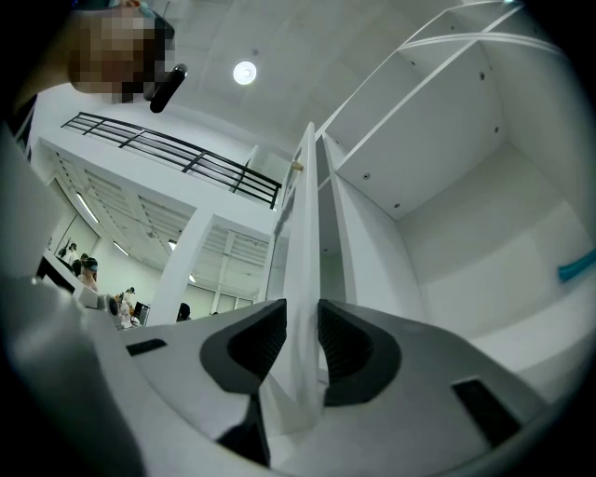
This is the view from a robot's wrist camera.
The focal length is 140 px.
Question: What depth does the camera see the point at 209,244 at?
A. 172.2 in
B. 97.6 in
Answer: B

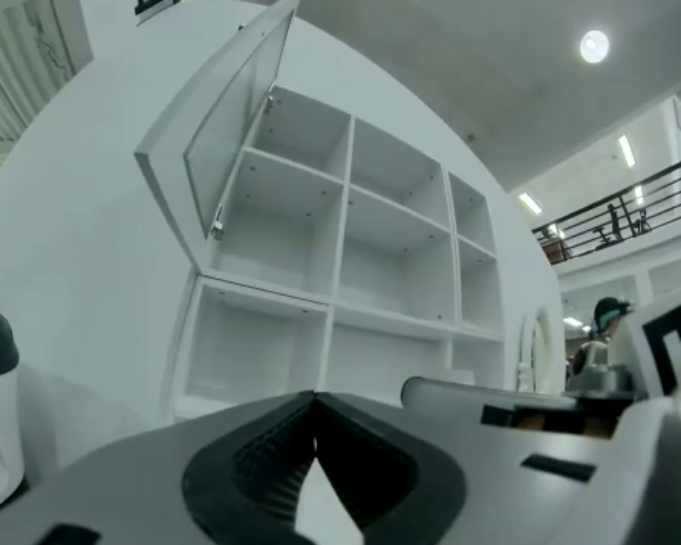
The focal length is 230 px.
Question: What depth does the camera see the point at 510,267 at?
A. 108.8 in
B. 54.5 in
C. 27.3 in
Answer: B

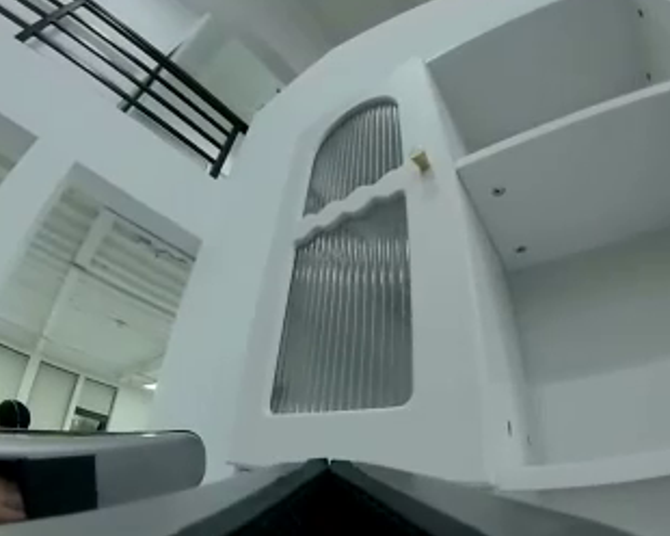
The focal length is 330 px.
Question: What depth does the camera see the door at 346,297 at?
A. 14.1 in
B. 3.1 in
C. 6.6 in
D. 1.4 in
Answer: A

